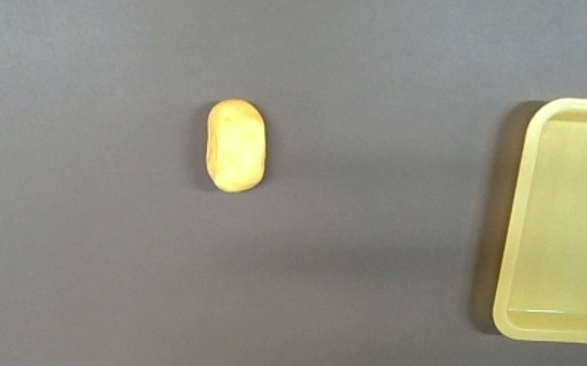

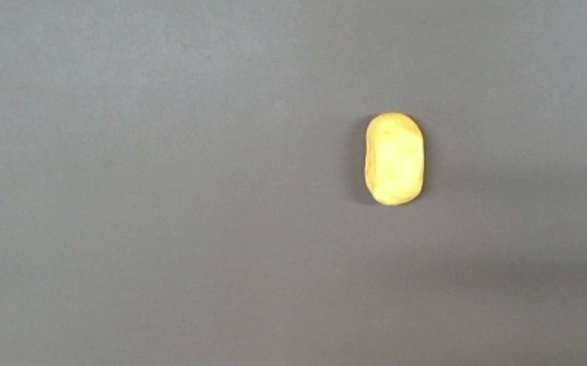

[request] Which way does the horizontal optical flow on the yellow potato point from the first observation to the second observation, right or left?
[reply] Right.
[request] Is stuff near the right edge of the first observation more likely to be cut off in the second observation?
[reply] Yes.
